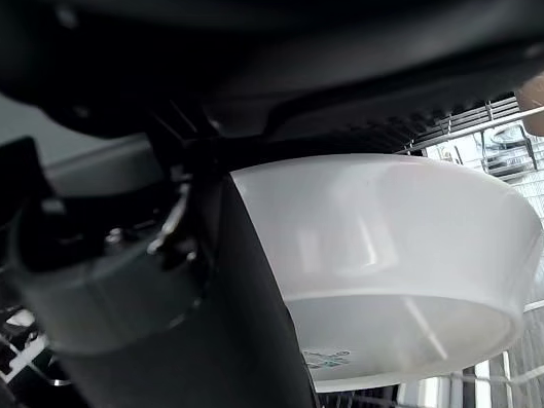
Prompt: So how far is the surface at (286, 174) from the surface at (202, 385), in centimetres?
Response: 6.3 centimetres

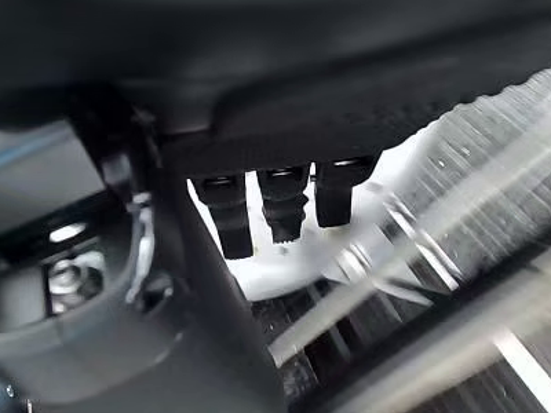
Prompt: So how far is the surface at (285, 3) from the surface at (298, 11), in centimetres?
Response: 0.2 centimetres

